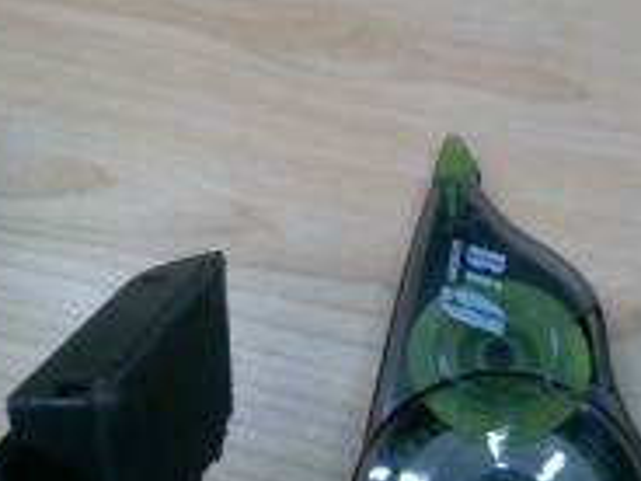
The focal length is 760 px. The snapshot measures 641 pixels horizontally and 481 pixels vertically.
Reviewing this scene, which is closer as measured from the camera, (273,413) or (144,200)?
(273,413)

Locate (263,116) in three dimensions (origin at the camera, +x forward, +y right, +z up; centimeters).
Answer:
(18.1, -1.3, 2.9)

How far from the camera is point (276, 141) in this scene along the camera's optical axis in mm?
176

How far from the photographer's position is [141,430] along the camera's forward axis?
0.073m

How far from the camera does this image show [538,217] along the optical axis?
157 mm

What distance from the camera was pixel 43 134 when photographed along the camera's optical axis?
18.3cm

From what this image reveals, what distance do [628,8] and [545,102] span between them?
0.044m

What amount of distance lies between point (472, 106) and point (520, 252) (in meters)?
0.055

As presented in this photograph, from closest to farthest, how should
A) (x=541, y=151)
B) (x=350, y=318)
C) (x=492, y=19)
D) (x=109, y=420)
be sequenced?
(x=109, y=420) < (x=350, y=318) < (x=541, y=151) < (x=492, y=19)

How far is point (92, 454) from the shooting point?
0.067m

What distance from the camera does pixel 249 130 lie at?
0.585 ft

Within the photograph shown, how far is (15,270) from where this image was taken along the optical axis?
0.161m

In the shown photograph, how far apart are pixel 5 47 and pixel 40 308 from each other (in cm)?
8.1

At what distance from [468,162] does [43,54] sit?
11.3 cm

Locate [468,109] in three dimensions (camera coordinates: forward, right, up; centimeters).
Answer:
(17.7, 3.5, 3.1)

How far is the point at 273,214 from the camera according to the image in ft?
0.537

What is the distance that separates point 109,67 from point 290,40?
0.045 metres

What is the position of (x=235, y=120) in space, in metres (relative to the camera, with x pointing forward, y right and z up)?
(0.181, -0.019, 0.028)

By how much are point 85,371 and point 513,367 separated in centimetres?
7.4

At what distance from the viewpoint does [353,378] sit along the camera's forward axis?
0.140 meters

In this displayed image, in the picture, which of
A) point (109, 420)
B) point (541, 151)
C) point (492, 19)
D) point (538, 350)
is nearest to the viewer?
point (109, 420)

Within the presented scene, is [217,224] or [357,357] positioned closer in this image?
[357,357]

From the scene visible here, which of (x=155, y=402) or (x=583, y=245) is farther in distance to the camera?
(x=583, y=245)
